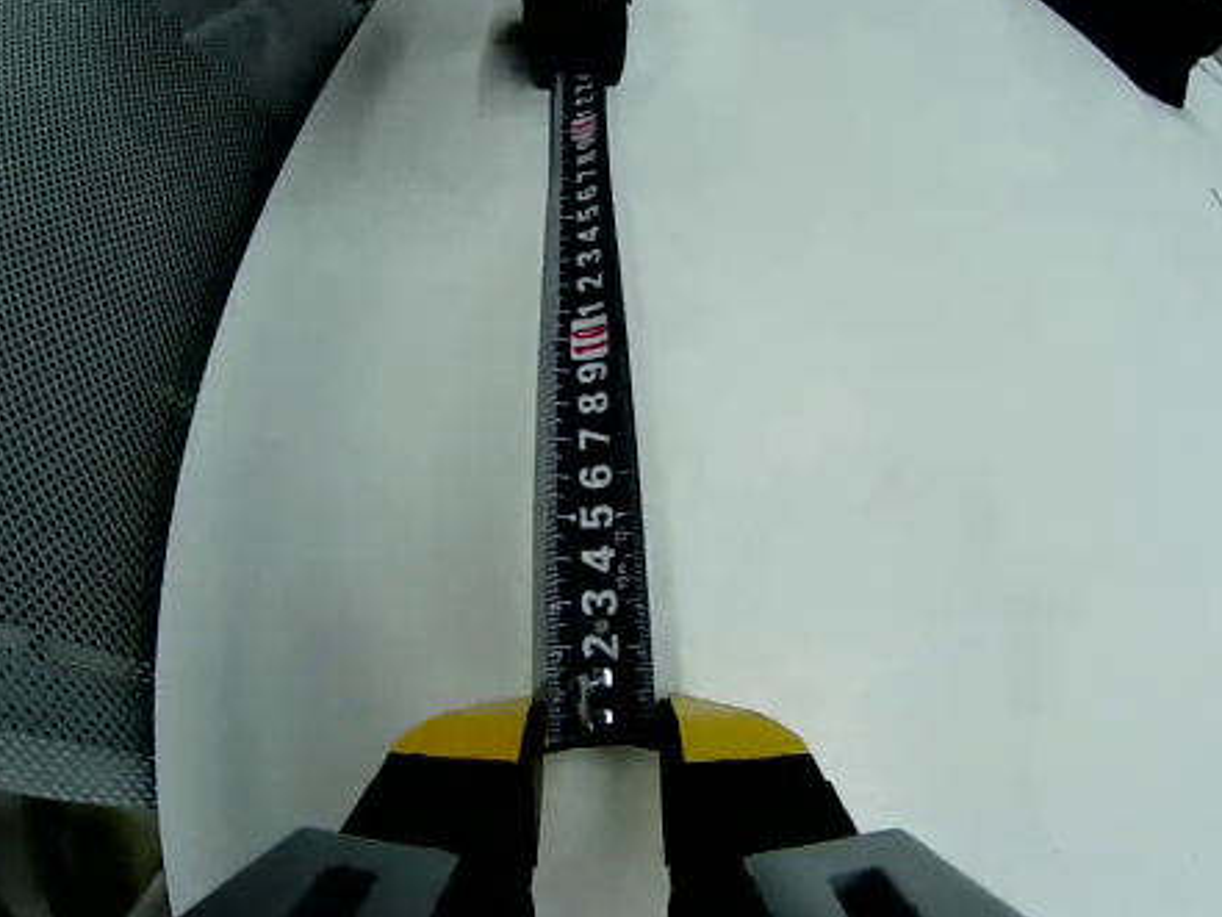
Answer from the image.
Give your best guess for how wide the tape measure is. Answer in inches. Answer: 0.9 inches
